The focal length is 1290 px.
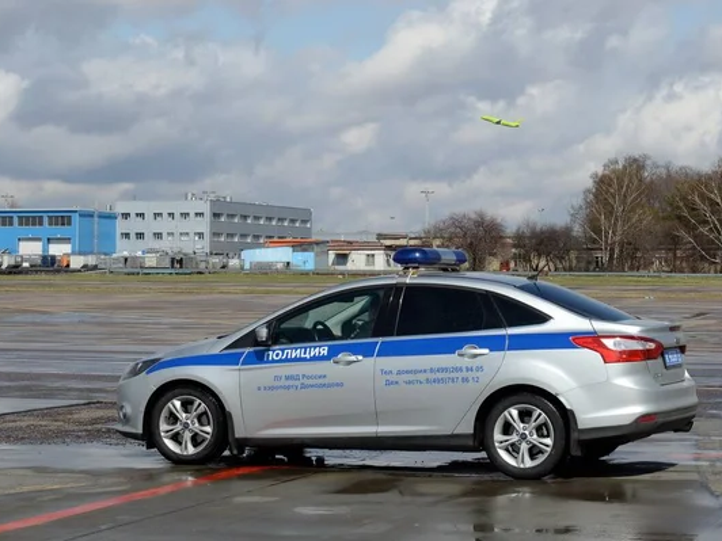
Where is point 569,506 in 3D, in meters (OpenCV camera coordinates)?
(1.38, 1.56, 8.50)

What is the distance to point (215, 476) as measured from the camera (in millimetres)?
10095

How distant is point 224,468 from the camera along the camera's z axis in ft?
34.6

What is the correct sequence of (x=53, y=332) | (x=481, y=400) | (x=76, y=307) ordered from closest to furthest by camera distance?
(x=481, y=400) → (x=53, y=332) → (x=76, y=307)

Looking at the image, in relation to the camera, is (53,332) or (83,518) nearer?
(83,518)

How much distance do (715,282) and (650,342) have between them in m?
72.1

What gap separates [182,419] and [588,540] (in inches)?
172

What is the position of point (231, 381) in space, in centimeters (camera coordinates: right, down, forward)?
(-106, 91, 1055)

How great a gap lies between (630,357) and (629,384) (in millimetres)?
208

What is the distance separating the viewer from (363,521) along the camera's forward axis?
26.4ft

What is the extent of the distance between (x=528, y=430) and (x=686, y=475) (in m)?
1.26

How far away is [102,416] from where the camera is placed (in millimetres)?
13740

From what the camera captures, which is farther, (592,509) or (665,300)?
(665,300)

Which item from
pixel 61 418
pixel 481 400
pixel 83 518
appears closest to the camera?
pixel 83 518

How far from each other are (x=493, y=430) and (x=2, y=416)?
630cm

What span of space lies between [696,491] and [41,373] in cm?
1227

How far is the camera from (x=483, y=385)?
9767mm

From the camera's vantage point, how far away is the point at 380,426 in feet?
33.1

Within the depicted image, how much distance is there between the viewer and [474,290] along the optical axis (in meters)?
10.2

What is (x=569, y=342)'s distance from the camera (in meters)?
9.64

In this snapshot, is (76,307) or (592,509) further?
(76,307)

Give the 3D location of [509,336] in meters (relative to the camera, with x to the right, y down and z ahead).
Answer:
(1.14, 0.51, 9.84)

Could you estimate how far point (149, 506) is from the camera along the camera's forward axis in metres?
8.70
